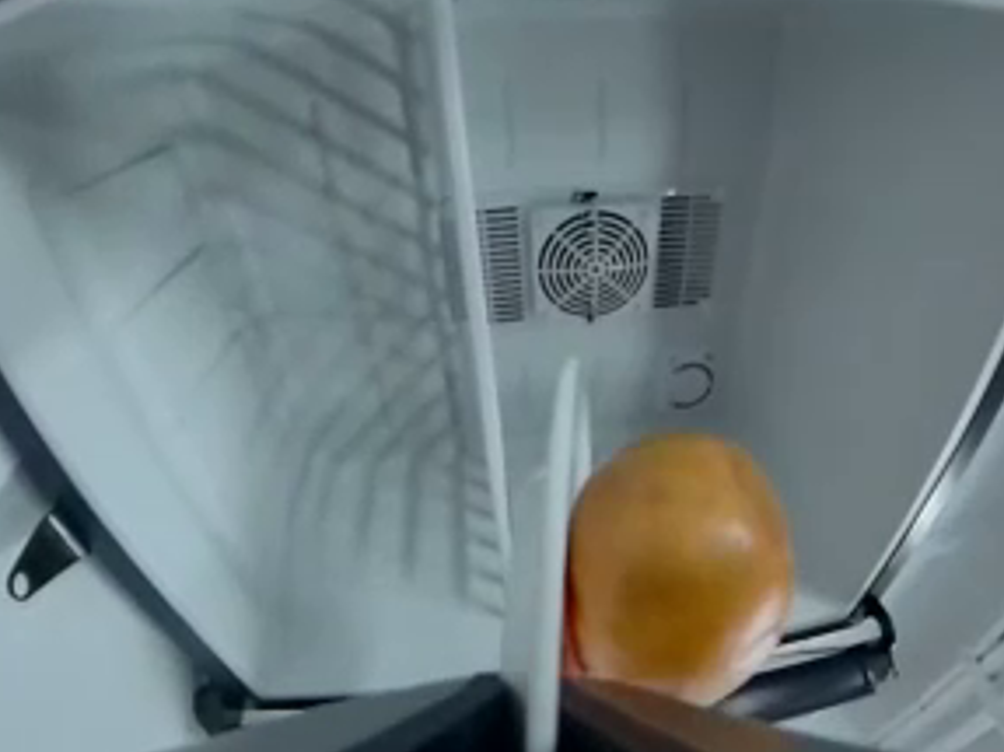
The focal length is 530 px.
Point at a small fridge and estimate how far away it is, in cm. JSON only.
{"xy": [267, 155], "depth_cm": 29.3}
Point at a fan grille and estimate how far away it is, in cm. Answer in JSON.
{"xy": [592, 260], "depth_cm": 36.2}
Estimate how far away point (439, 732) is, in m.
0.080
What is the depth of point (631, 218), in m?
0.348
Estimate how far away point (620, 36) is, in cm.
27.9
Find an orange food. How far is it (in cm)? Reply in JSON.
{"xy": [680, 554], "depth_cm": 14.7}
